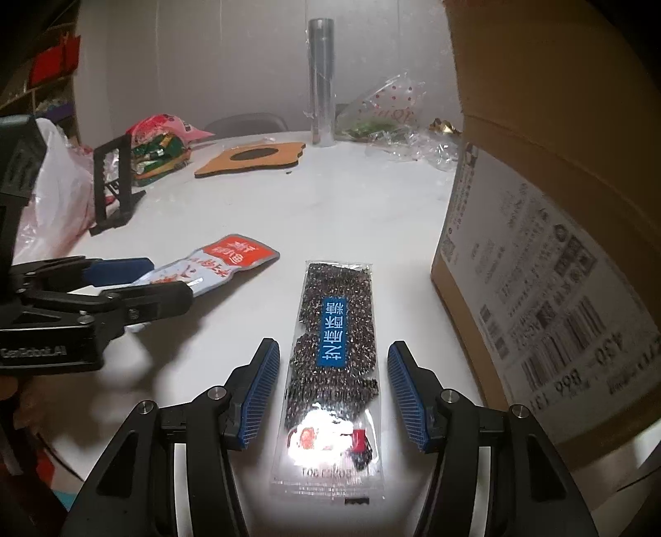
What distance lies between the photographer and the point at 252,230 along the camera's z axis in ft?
0.749

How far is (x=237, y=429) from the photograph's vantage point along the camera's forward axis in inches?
2.50

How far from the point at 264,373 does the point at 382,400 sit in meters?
0.058

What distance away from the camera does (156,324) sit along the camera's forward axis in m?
0.143

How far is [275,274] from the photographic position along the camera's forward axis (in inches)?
7.12

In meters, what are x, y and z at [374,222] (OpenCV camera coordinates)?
(0.043, -0.056, 0.237)

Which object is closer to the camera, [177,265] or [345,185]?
[177,265]

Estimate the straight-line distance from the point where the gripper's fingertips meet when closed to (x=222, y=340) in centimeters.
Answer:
6.4

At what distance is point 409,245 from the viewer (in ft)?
0.686

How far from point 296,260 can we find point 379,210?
0.380 feet

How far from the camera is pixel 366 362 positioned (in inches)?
4.76

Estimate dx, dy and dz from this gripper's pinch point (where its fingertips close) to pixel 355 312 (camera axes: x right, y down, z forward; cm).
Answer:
(1.4, -1.8, 1.5)

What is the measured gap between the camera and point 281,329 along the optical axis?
0.142 metres

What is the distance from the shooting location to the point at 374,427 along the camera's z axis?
0.099 meters

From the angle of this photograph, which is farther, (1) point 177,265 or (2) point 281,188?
(2) point 281,188

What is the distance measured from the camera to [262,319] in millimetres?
148

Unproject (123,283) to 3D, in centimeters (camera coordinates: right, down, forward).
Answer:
(-15.5, 0.2, 14.4)

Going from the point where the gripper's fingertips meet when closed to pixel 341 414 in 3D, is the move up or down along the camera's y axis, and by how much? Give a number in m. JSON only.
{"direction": "down", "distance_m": 0.023}

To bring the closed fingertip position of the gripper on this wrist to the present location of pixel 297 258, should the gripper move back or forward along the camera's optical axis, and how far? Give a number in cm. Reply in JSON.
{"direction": "forward", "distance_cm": 6.6}

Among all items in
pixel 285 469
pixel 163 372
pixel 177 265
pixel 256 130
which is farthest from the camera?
pixel 256 130

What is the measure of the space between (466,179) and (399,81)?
1.522 ft

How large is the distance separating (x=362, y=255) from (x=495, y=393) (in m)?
0.138

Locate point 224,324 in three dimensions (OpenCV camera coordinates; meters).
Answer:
(-0.064, 0.027, 0.145)

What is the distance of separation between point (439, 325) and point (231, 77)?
1300 mm

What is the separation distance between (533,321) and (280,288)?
146 millimetres

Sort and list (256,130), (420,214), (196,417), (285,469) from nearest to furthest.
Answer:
(196,417) → (285,469) → (420,214) → (256,130)

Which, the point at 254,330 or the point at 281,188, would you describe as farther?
the point at 281,188
